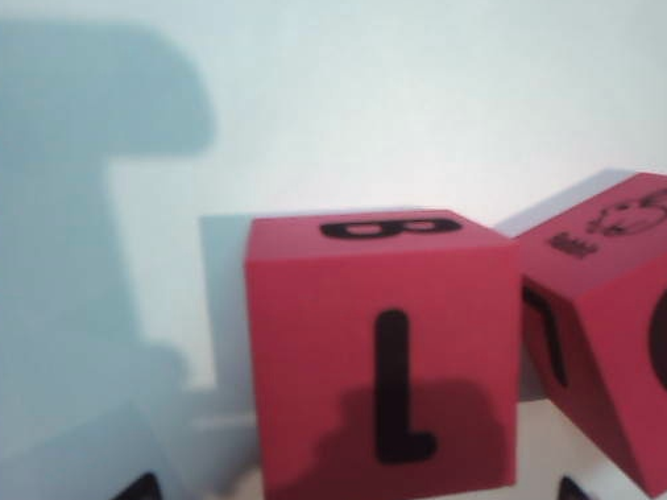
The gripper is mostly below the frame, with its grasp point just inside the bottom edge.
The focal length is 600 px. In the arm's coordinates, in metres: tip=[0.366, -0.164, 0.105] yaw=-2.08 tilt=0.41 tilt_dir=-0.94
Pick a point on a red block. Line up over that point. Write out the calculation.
Red block: at (384, 315)
Spot straight below the gripper: (347, 440)
Gap right in the image ~ 0.007 m
Gap up in the image ~ 0.024 m
Image right, in the arm's axes = (cos(yaw), sin(yaw)) = (cos(-2.08), sin(-2.08)) = (-0.487, -0.873)
Image up, in the arm's axes = (-sin(yaw), cos(yaw)) = (0.873, -0.487)
Move = gap right * image right + gap up * image up = 0.007 * (-0.487, -0.873) + 0.024 * (0.873, -0.487) = (0.018, -0.018) m
Target = tip + move = (0.366, -0.164) + (0.018, -0.018) = (0.384, -0.182) m
Distance to move = sqrt(0.018**2 + (-0.018)**2) = 0.025 m
Lined up to begin with (within 0.02 m)? 0.025 >= 0.02, so no
